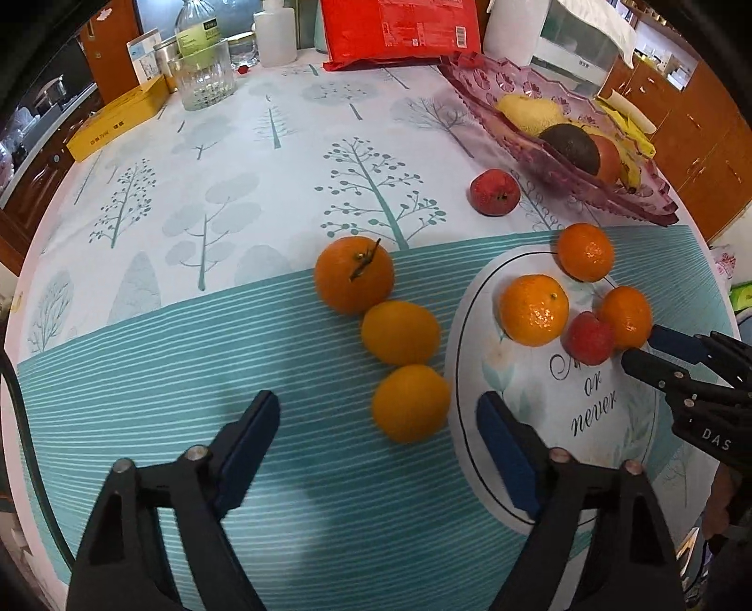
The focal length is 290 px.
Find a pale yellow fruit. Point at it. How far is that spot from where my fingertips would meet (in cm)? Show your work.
Where the fingertips would meet: pixel (373, 393), depth ≈ 13.1 cm
Pale yellow fruit: pixel (398, 332), depth ≈ 12.5 cm
Ahead = object depth − fingertip depth = 12.5 − 13.1 = -0.6 cm
Right of the fingertips ≈ 1.1 cm
Down from the fingertips ≈ -2.9 cm
Distance = √(ahead² + right² + down²) = √((-0.6)² + 1.1² + (-2.9)²) = 3.2 cm
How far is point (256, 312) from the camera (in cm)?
15.2
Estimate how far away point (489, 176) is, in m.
0.17
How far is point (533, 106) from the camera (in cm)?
17.9
